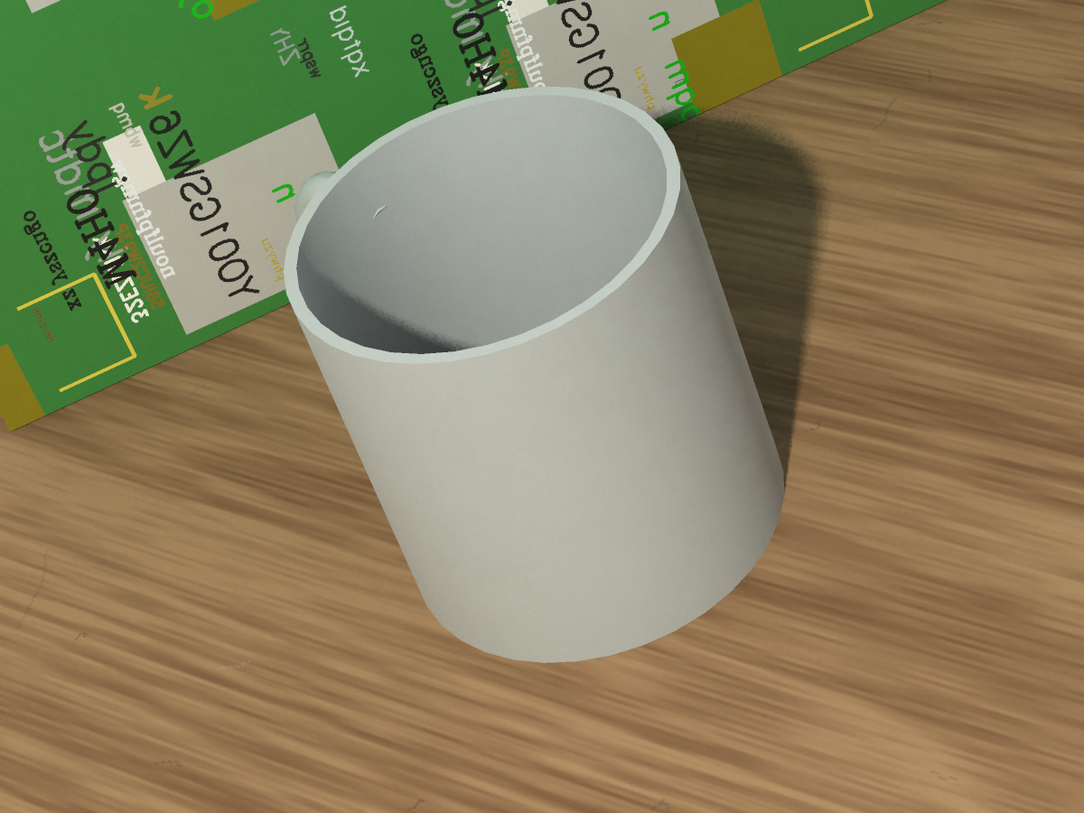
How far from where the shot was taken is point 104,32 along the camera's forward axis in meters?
0.848

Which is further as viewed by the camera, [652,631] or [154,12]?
[154,12]

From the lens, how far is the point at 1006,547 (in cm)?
77.4

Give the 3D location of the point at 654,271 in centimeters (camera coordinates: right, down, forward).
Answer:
(2.4, -2.9, 73.5)

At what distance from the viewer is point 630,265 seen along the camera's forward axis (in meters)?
0.731

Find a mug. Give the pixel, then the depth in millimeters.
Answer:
(559, 425), 739 millimeters

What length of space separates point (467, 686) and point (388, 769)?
0.091 feet

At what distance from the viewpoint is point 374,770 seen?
0.780m

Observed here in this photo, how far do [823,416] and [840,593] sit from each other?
0.194 feet

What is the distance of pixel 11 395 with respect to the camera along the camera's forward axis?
2.955 ft

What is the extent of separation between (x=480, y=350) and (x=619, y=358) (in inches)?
1.24

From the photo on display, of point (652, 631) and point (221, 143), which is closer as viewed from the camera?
point (652, 631)

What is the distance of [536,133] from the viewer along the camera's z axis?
0.794 metres

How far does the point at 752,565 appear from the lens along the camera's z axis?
31.17 inches

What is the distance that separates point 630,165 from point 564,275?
0.154 ft

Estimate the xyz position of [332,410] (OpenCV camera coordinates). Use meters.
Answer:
(-0.053, 0.001, 0.877)

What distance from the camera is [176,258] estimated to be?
893 millimetres
